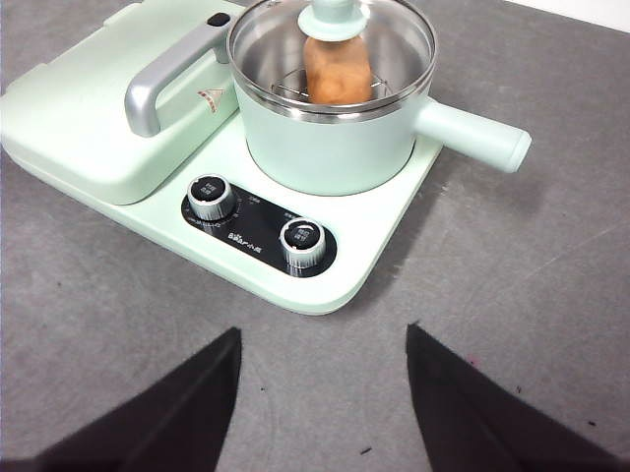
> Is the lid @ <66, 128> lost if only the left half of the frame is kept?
no
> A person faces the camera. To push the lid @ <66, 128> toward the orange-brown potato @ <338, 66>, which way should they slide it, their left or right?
left
